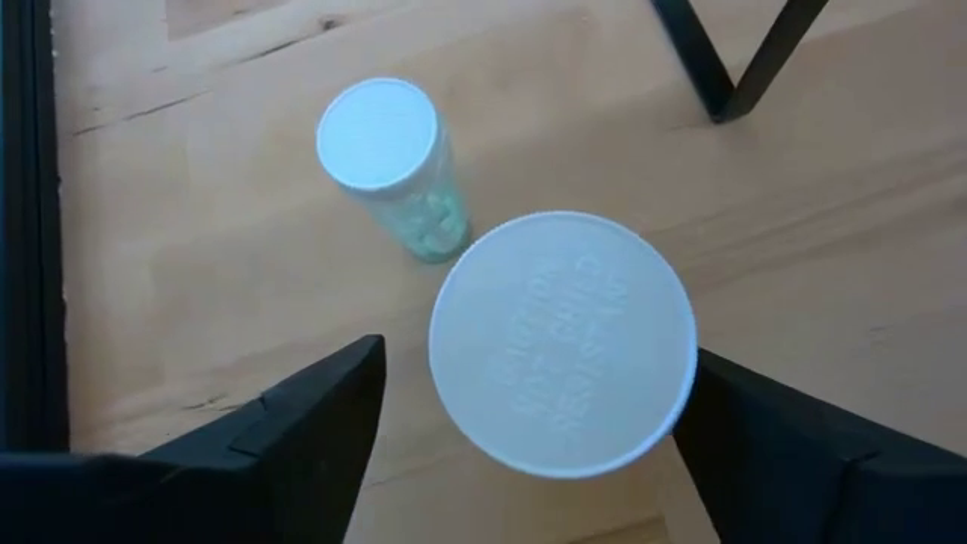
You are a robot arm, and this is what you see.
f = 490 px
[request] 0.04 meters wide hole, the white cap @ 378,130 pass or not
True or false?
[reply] True.
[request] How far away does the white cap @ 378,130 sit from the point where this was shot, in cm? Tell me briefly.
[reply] The estimated depth of the white cap @ 378,130 from the camera is 11 centimeters.
